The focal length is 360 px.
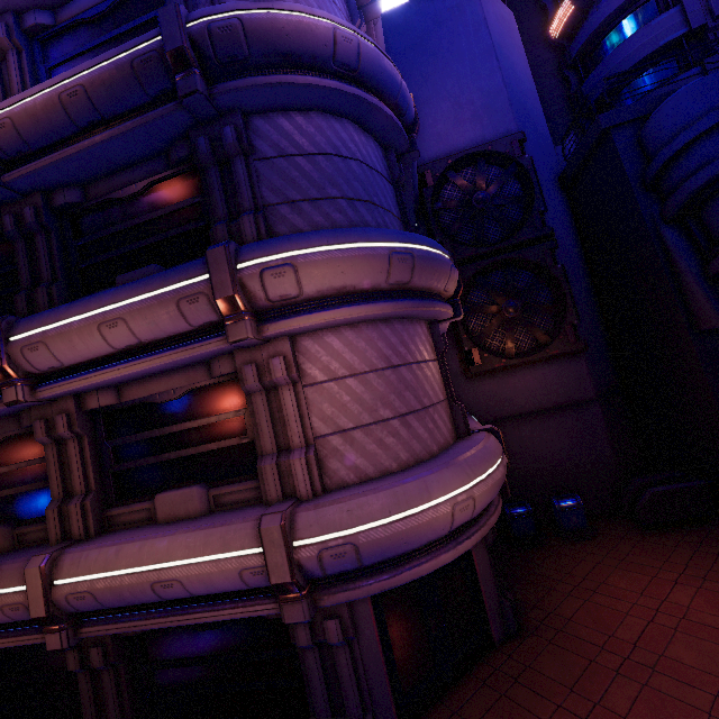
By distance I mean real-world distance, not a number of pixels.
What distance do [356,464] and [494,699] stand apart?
17.2ft

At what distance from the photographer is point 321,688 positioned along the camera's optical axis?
6391 mm

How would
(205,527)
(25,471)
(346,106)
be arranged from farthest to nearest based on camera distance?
(25,471)
(346,106)
(205,527)

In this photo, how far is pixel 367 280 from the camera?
21.7 feet

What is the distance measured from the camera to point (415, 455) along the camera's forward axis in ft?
23.7

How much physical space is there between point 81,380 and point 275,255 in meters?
4.67

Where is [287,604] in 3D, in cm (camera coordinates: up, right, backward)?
(-396, -117, -579)

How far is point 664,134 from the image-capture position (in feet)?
34.8

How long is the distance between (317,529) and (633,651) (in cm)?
710

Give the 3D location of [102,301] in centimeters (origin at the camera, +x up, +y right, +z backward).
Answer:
(108, -479, -670)

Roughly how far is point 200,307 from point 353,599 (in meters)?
5.60

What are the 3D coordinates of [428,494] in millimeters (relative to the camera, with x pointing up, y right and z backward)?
(-2320, 1184, -6160)

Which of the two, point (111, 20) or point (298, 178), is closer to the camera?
point (298, 178)

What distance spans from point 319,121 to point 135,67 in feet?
11.6

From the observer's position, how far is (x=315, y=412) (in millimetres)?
6840

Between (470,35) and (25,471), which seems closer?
(25,471)

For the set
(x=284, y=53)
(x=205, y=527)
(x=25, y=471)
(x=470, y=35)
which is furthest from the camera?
(x=470, y=35)

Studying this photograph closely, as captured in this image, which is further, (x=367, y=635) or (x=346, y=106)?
(x=346, y=106)

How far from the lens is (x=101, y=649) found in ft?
23.4

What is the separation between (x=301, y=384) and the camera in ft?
22.4

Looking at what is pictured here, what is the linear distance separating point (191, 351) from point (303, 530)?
375cm

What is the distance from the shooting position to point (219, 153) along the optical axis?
724 cm

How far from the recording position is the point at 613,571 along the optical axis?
981 cm
